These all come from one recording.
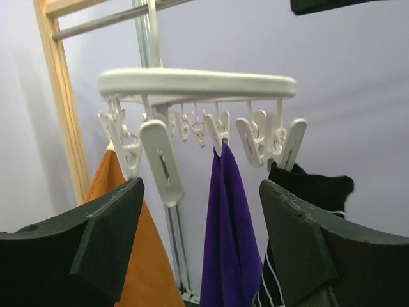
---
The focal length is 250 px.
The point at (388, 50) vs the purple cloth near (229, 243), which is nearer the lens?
Pretty sure it's the purple cloth near (229, 243).
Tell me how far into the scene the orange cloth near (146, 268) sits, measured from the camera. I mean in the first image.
Looks like 28.7cm.
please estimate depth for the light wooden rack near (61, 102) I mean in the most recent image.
Its depth is about 33.8cm.
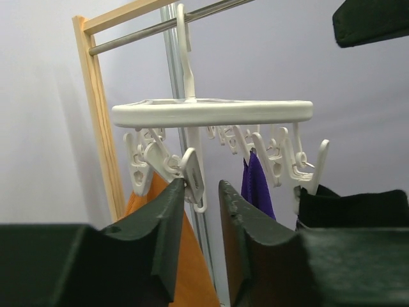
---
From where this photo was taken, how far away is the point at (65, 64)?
41.4cm, roughly.
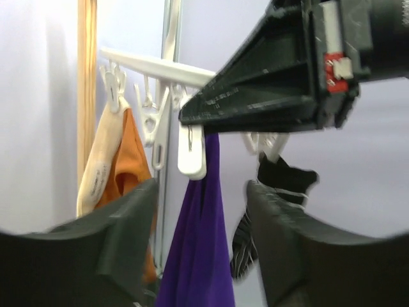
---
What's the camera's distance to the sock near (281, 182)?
Depth: 21.2cm.
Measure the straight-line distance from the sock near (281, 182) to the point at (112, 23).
46.0cm
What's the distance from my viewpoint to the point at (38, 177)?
That's 39.4cm.
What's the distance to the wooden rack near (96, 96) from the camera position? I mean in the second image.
35.7cm or so.
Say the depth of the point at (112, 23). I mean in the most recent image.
That's 48.1cm.
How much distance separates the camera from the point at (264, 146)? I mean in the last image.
21.4cm or so.
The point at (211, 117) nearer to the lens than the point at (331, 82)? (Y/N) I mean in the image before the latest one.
Y
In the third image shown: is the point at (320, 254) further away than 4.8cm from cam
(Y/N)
Y
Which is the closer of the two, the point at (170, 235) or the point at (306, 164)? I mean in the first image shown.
The point at (306, 164) is closest.
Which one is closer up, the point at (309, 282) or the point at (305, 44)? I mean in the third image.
The point at (309, 282) is closer.
